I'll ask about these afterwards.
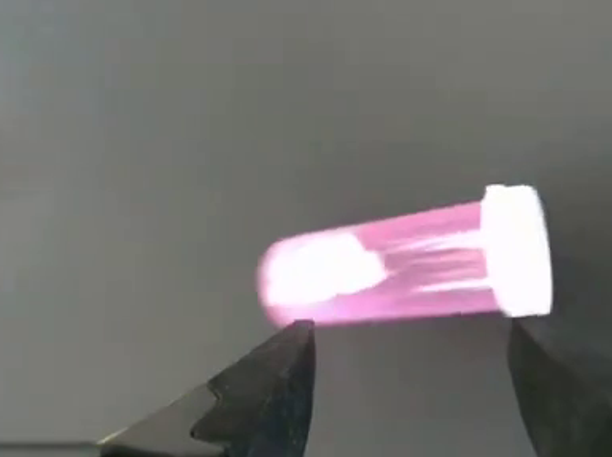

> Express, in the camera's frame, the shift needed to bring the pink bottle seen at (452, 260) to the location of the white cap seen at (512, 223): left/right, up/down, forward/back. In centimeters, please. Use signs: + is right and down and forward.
[+1.1, -0.8, -0.4]
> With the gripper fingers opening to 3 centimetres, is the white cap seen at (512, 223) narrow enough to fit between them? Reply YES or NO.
YES
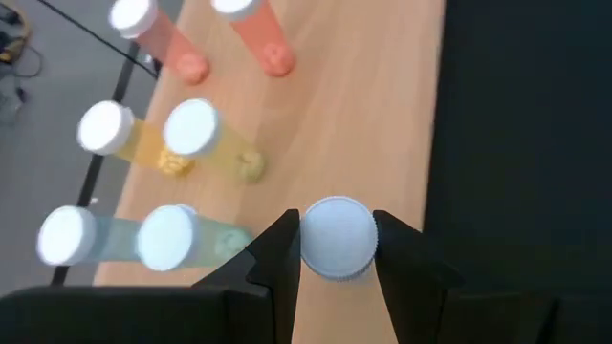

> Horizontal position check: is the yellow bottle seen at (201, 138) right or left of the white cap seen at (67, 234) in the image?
right
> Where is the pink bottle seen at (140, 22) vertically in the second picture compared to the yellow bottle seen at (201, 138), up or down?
up
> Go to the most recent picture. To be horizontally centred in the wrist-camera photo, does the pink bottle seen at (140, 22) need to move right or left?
right
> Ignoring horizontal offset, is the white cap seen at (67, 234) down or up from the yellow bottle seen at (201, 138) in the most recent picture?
down
